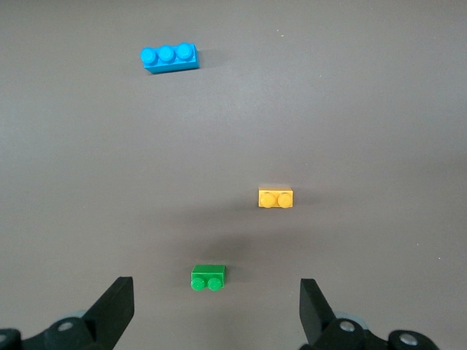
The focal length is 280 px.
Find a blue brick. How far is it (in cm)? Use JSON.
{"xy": [169, 57], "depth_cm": 48.1}
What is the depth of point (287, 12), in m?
0.508
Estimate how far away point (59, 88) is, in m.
0.542
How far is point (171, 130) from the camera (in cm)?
54.6
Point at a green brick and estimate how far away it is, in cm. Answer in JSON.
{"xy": [208, 278], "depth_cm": 54.3}
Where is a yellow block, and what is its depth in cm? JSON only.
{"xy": [276, 198], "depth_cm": 51.5}
